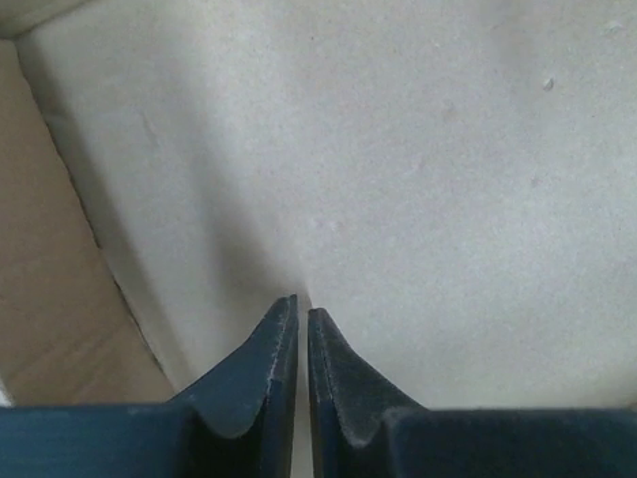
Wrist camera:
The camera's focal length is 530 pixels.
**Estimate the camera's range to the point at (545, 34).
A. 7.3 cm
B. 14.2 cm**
B

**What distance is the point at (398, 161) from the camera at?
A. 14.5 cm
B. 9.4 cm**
A

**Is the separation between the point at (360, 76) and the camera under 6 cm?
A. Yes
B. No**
B

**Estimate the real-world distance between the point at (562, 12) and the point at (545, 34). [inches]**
0.3 in

